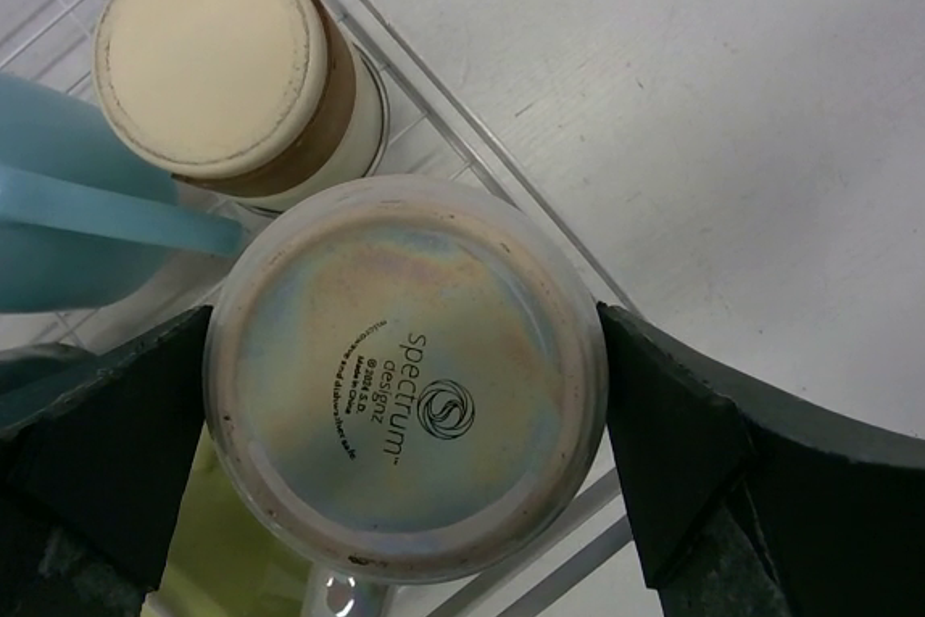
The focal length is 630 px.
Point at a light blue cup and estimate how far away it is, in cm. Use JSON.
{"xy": [36, 216], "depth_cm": 16.7}
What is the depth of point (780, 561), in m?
0.073
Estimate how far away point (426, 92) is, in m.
0.293
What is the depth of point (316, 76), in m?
0.166
